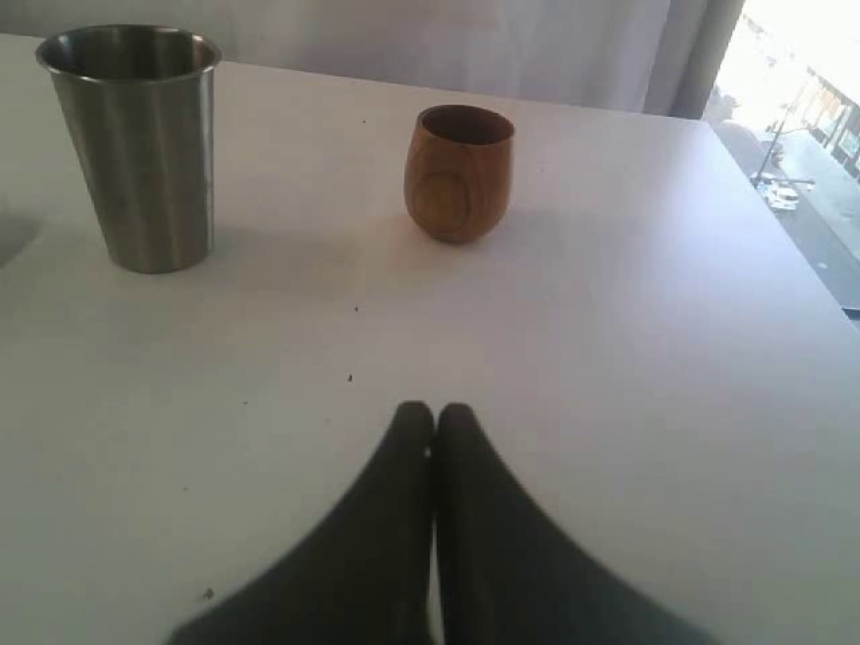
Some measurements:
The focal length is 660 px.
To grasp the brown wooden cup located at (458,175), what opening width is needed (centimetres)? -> Somewhere near 7.1cm.
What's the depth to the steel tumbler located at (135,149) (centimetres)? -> It's 33.6cm away.
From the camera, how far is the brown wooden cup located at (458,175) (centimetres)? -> Approximately 41.7cm.
